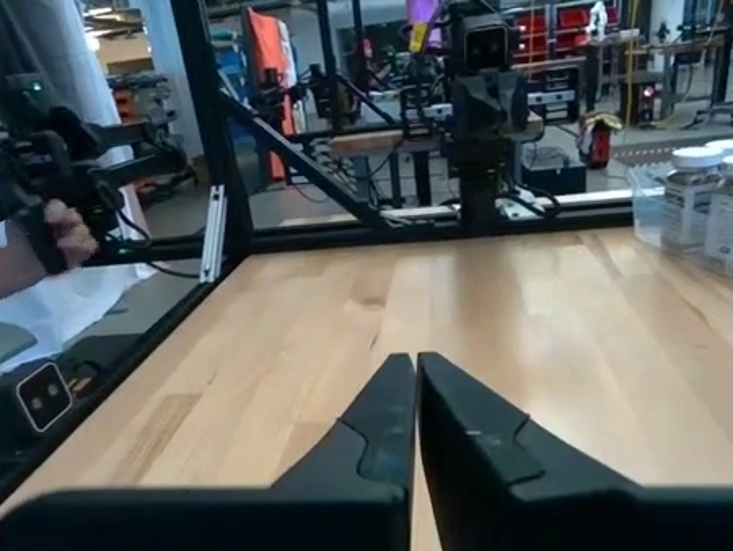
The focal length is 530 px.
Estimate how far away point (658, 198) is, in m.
0.61
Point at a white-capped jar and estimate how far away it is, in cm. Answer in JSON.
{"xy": [691, 180], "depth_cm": 54.9}
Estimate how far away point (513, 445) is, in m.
0.07
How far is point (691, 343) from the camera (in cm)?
42.8
